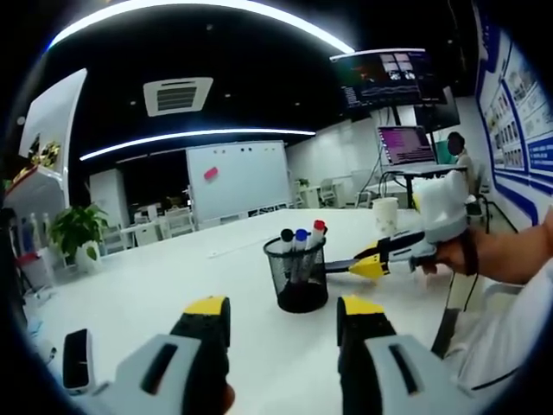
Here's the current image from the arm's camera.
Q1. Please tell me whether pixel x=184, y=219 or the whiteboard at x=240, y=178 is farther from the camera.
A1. Pixel x=184, y=219

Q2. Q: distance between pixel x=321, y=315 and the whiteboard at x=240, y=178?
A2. ~1.36 metres

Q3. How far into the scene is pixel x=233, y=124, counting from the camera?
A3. ~4.13 metres

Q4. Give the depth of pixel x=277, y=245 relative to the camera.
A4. ~0.28 metres

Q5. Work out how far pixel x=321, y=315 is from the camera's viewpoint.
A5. ~0.22 metres

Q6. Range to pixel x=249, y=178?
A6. ~1.49 metres

